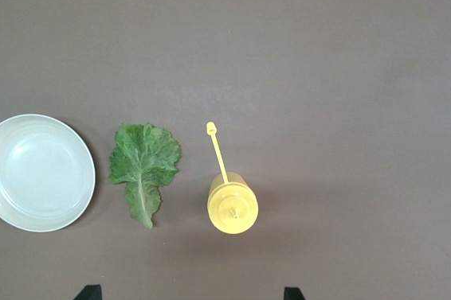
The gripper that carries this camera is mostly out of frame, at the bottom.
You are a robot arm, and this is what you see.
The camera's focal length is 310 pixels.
Operator: Lining up with the green lettuce leaf — what's the left/right and up/down move for the gripper?
Robot: 10.3 cm to the left; 6.6 cm up
Operator: Would the gripper have to move left or right to meet the yellow squeeze bottle?
Robot: Right
Operator: Along the direction of approach, how far does the yellow squeeze bottle lie ahead of the tips?
Robot: 20.6 cm
